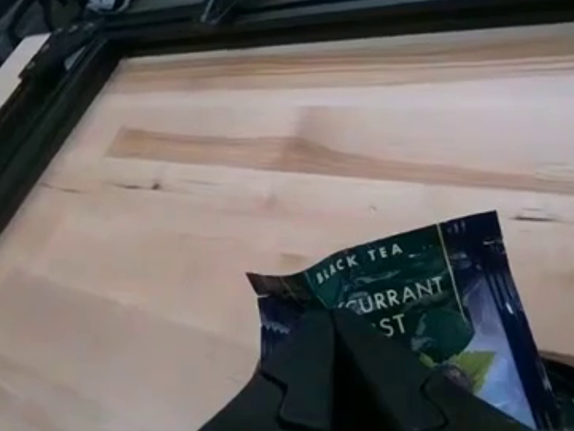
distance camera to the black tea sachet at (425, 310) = 12 cm.
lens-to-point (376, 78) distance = 27 cm.
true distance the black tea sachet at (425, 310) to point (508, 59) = 17 cm.
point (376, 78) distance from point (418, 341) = 18 cm.
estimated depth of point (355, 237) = 22 cm.
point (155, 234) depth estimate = 27 cm.
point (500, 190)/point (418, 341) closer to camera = Point (418, 341).
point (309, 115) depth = 28 cm.
